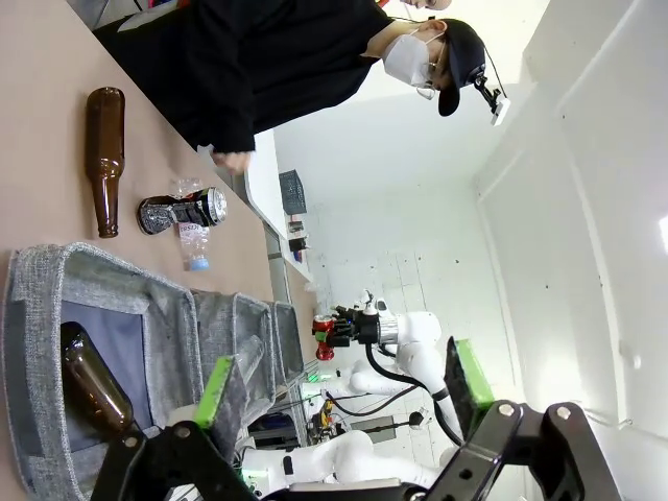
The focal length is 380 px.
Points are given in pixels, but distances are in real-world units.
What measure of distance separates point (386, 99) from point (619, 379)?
244.5 centimetres

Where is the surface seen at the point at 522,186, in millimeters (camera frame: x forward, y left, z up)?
(2740, -1505, 565)

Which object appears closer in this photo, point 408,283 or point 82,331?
point 82,331

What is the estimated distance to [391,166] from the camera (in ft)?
11.20

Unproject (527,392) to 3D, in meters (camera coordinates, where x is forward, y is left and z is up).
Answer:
(3.309, -1.952, -1.379)

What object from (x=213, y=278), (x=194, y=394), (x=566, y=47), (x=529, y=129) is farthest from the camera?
(x=529, y=129)

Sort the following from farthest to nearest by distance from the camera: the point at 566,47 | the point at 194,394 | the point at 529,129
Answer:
the point at 529,129, the point at 566,47, the point at 194,394

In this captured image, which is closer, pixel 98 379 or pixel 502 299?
pixel 98 379

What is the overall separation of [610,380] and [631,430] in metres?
0.39

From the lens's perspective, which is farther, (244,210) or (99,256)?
(244,210)

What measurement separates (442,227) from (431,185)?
0.45 meters

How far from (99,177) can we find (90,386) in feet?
0.80

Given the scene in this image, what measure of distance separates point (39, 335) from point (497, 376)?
3.92 m

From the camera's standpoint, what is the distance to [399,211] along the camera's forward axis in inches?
156.40

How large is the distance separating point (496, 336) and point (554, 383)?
90.2cm

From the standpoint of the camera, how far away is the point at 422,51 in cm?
70.3

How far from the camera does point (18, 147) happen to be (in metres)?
0.27

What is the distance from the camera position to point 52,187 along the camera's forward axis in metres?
0.33

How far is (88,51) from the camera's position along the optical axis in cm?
39.0

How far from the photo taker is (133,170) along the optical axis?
516 mm

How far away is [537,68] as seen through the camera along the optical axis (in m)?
2.01

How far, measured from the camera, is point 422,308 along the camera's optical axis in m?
3.76

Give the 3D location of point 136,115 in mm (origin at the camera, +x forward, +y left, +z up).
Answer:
(533, 328, 233)
